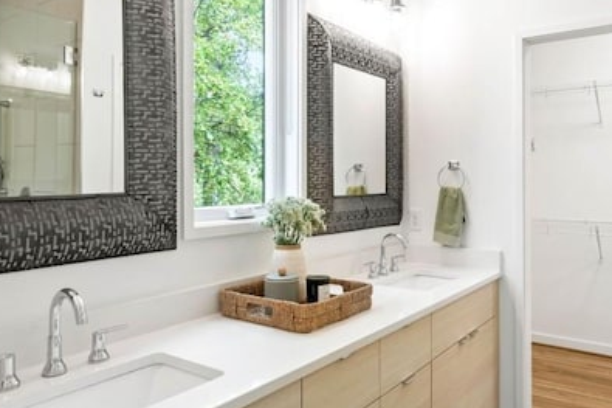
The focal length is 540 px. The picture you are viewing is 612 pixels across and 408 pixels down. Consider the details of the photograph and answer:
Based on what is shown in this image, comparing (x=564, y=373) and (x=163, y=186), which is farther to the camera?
(x=564, y=373)

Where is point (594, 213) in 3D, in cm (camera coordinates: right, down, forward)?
(214, 7, 387)

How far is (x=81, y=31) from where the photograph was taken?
5.02 feet

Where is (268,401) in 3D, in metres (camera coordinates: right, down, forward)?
(-0.08, 0.46, 1.30)

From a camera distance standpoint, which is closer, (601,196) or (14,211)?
(14,211)

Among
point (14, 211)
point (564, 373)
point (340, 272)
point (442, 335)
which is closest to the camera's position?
point (14, 211)

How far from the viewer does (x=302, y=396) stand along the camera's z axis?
1.40 m

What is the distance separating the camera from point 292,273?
1939mm

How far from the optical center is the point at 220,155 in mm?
2071

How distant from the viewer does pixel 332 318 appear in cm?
174

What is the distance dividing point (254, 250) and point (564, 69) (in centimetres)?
307

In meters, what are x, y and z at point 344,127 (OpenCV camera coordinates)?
(0.19, -0.36, 2.57)

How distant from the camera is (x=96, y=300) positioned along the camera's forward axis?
5.22 feet

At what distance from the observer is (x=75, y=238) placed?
4.96 feet

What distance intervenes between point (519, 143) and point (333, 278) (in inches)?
46.0

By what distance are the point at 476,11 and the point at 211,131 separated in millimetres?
1587

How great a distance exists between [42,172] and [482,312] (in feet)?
6.25

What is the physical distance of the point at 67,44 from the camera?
4.93 ft

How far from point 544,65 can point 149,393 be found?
3.75m

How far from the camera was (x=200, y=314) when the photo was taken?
186 cm

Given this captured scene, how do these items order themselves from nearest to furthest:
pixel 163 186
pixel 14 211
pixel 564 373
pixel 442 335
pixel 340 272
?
pixel 14 211 → pixel 163 186 → pixel 442 335 → pixel 340 272 → pixel 564 373

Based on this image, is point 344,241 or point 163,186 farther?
point 344,241

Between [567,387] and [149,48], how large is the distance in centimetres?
313
